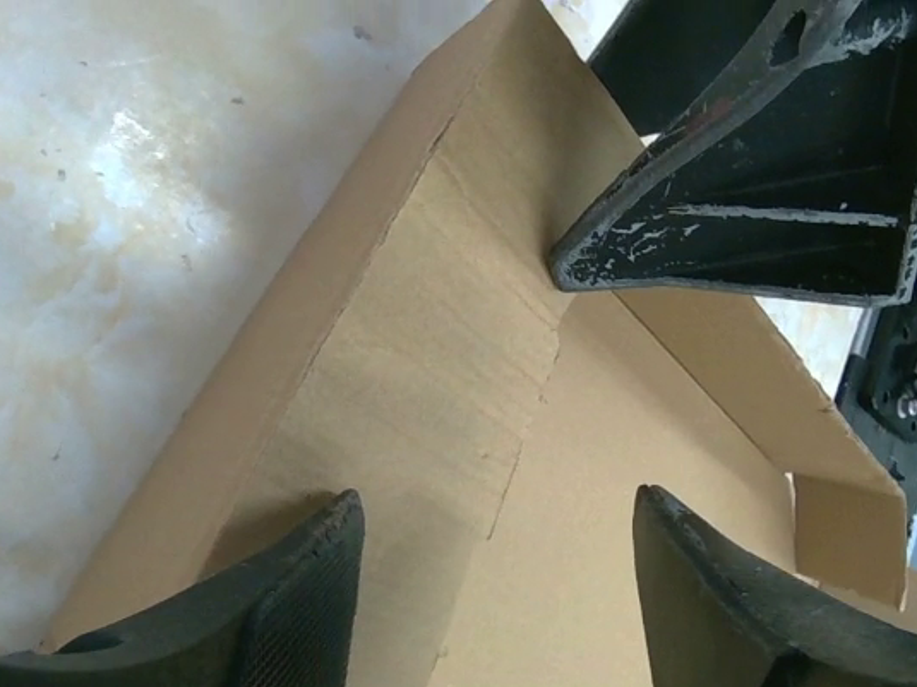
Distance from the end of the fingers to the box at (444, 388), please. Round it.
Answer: 3 cm.
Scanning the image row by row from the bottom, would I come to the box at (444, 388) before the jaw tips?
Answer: No.
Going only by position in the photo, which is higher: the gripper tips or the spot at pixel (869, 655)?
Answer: The gripper tips.
